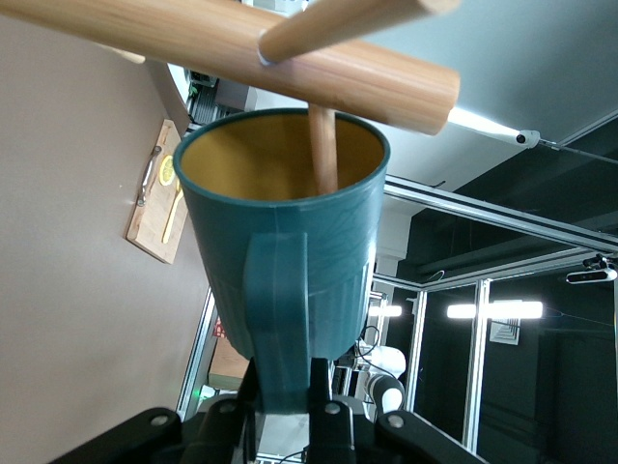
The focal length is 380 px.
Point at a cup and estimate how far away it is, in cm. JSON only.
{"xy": [288, 250], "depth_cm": 10.6}
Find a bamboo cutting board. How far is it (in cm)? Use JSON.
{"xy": [149, 221], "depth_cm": 70.2}
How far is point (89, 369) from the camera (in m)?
0.623
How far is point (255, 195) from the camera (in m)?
0.175
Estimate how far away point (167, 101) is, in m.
0.707
